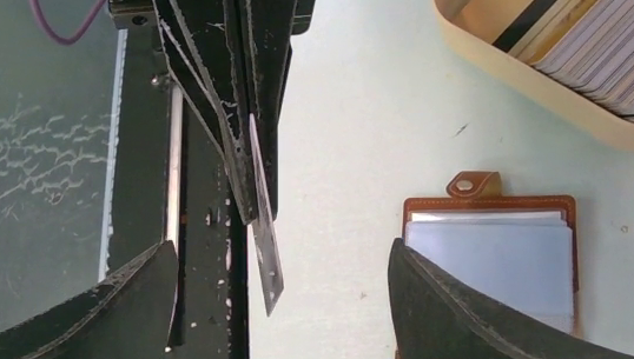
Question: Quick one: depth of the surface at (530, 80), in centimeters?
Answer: 32.0 cm.

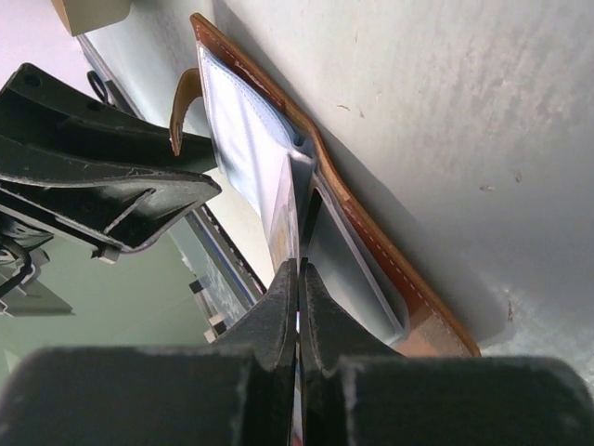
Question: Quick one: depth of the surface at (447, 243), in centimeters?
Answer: 10.5 cm.

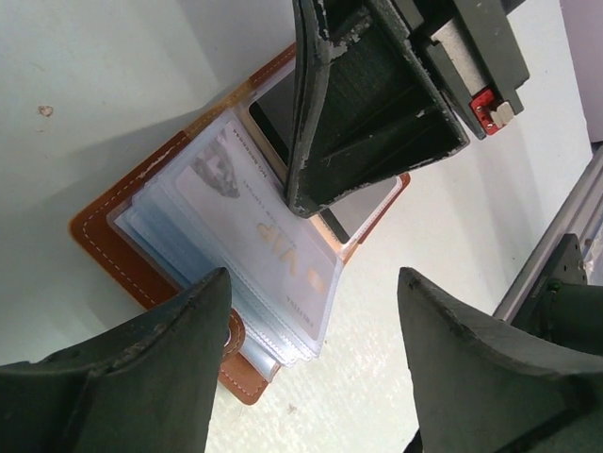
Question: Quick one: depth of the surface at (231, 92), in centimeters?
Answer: 17.9 cm.

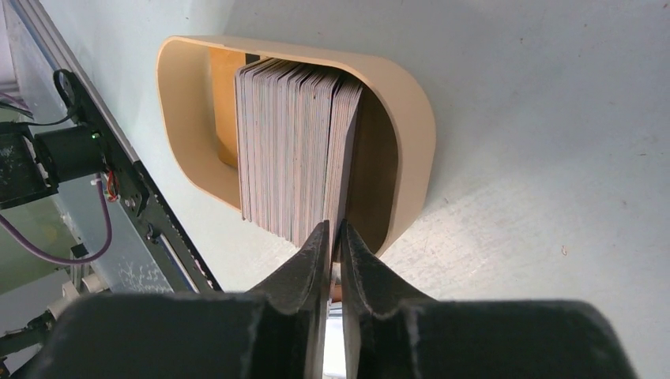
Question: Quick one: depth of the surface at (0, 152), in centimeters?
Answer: 34.5 cm.

